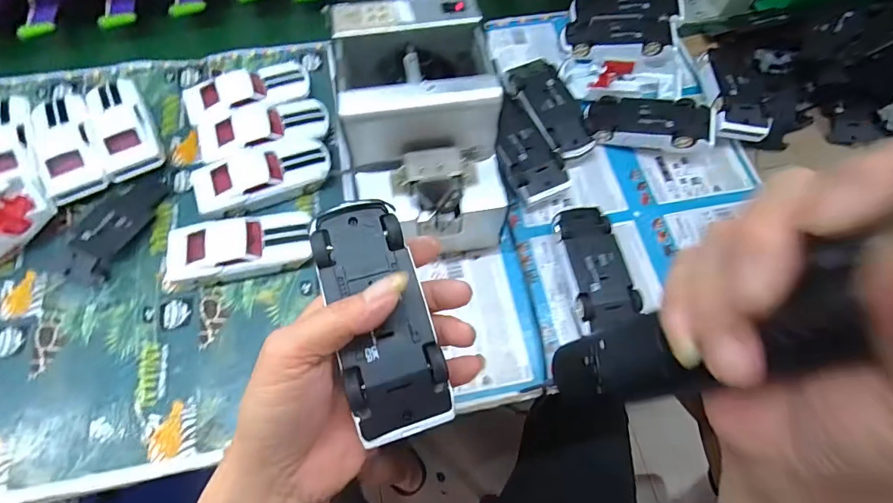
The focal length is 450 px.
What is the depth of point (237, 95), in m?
0.470
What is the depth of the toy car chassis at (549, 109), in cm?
48.2
